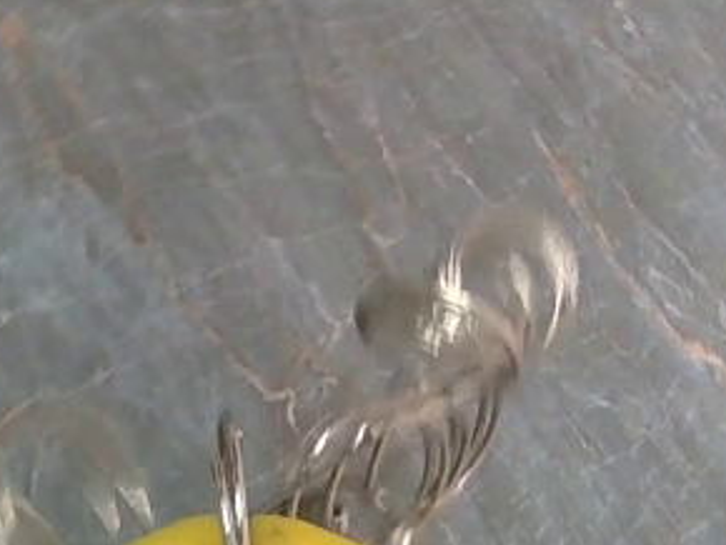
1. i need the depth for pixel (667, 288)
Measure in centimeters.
37.9 centimeters.
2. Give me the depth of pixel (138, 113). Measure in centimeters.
26.9 centimeters.
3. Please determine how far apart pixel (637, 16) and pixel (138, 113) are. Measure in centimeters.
28.3 centimeters.
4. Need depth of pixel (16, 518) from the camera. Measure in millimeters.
203 millimeters.
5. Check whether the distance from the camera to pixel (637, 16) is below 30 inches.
Yes.
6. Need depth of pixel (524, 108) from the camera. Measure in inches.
14.9 inches.
